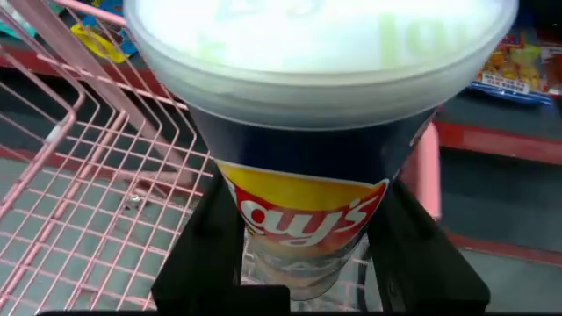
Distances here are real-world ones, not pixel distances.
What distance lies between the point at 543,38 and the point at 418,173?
1.966ft

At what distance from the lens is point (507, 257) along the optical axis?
2.594 ft

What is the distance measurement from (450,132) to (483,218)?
0.498 meters

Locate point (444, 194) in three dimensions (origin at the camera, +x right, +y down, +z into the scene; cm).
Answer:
(47.2, 8.4, 83.5)

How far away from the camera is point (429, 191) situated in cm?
18.3

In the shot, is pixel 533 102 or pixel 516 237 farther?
pixel 516 237

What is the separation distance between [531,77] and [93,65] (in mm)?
647

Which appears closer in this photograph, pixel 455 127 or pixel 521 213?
pixel 455 127

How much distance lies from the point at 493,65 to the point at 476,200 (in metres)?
0.492

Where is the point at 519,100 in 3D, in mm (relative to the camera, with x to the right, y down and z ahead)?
(382, -106, 461)

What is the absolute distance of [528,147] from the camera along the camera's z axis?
0.470m

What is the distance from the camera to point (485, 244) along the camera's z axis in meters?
0.785

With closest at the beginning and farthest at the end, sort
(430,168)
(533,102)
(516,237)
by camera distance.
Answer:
(430,168), (533,102), (516,237)

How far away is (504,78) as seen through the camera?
0.470m

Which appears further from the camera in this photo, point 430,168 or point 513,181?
point 513,181

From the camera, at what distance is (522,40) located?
516mm

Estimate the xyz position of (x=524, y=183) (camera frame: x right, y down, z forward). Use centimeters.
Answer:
(72.4, 5.4, 85.7)

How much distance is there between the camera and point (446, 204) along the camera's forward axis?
0.820 m

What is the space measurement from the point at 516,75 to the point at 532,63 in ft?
0.158

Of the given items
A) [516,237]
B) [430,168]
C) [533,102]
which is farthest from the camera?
[516,237]

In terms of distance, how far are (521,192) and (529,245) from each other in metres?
0.153

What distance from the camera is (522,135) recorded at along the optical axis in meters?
0.461

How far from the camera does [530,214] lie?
825 millimetres
